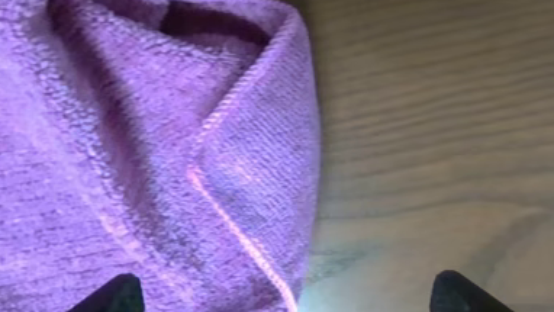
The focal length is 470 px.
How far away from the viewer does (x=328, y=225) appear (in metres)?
0.214

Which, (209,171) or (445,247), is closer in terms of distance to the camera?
(209,171)

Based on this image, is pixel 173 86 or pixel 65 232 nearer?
pixel 173 86

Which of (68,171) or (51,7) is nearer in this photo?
(51,7)

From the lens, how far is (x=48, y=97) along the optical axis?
15.3cm

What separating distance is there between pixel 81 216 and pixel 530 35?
208 millimetres

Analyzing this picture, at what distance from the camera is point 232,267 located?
20.5cm

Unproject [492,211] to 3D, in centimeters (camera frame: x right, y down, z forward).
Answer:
(9.7, 2.5, 21.2)

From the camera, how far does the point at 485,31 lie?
198 mm

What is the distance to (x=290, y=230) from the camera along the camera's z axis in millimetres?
169

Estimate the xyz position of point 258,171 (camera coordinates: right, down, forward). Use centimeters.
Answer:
(-0.6, 0.5, 16.3)

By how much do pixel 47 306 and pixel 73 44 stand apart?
4.68 inches

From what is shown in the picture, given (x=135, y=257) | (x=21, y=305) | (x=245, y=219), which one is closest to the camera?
(x=245, y=219)

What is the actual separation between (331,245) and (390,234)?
0.027 m

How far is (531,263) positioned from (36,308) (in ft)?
0.740

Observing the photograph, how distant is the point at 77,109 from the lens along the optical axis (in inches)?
6.23

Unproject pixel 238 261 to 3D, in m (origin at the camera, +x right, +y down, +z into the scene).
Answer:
(-0.016, 0.045, 0.204)

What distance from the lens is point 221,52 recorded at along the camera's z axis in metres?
0.170

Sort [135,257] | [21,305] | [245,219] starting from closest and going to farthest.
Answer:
[245,219] < [135,257] < [21,305]

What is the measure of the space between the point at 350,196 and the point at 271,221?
5.8cm

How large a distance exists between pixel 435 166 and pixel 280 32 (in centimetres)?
9.6

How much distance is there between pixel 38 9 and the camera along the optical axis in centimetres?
14.6

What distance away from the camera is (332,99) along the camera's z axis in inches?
8.01
